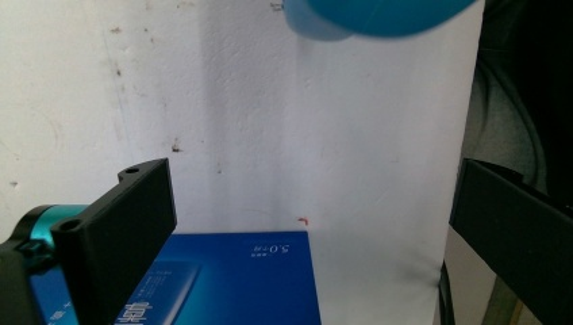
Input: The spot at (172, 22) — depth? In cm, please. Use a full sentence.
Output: Relative to the camera, the spot at (172, 22) sits at a depth of 22.7 centimetres.
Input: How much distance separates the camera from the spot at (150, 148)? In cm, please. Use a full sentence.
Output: The z-distance from the camera to the spot at (150, 148) is 25.9 centimetres.
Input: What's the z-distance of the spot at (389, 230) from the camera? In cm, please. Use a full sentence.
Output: The spot at (389, 230) appears at a camera distance of 29.4 centimetres.
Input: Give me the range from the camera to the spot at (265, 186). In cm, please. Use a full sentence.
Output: The spot at (265, 186) lies at roughly 27.4 centimetres from the camera.
